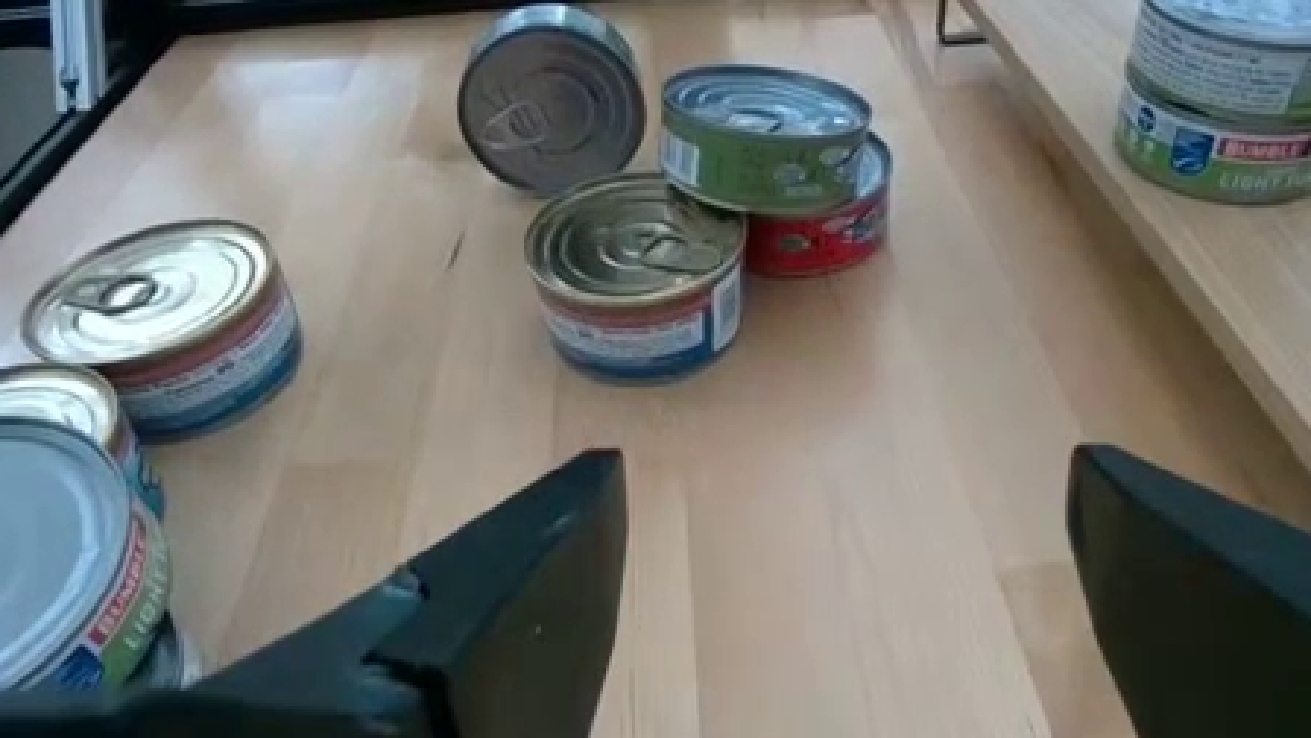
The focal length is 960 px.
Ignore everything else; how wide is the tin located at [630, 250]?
That'd be about 0.075 m.
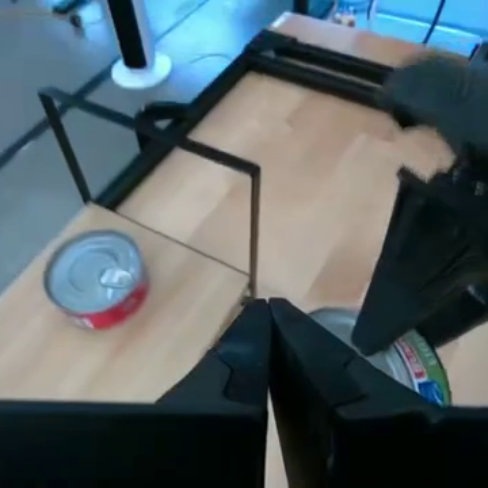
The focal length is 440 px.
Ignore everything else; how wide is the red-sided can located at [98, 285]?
That'd be about 0.081 m.
